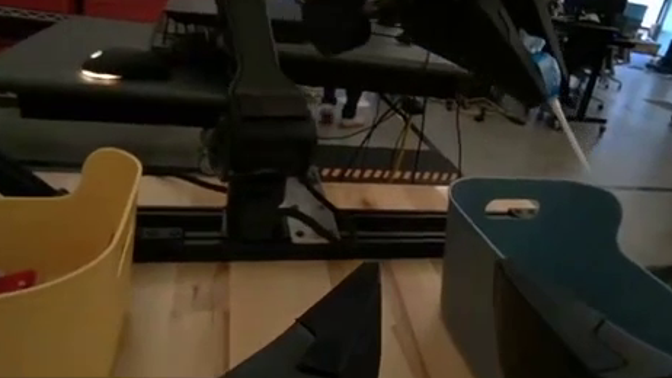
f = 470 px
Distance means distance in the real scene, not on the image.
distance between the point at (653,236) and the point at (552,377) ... 300cm.
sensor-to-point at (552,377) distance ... 7cm.
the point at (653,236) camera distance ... 248cm.
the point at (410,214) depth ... 56cm.
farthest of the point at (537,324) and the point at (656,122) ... The point at (656,122).
